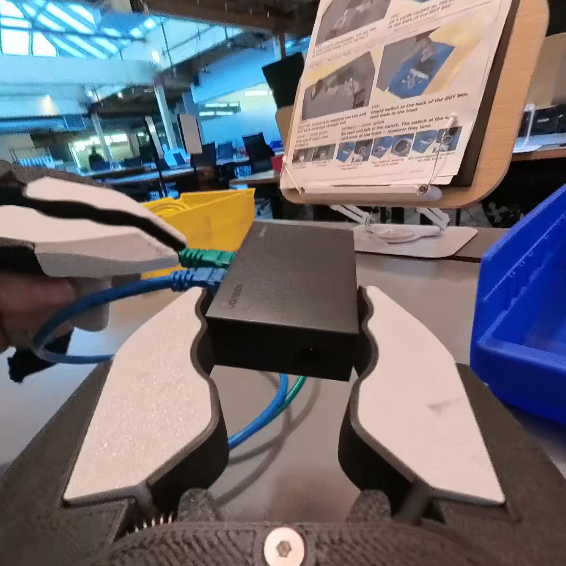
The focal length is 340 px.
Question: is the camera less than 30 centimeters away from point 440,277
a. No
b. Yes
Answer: a.

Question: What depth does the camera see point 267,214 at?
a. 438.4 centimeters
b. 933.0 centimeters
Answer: a.

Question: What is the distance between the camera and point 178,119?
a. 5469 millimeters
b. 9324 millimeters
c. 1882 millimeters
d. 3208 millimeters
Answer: d.

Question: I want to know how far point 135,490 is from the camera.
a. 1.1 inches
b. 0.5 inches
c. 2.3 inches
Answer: c.

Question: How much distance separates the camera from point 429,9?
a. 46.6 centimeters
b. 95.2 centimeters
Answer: a.

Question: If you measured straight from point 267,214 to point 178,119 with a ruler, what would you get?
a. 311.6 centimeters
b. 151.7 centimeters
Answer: b.

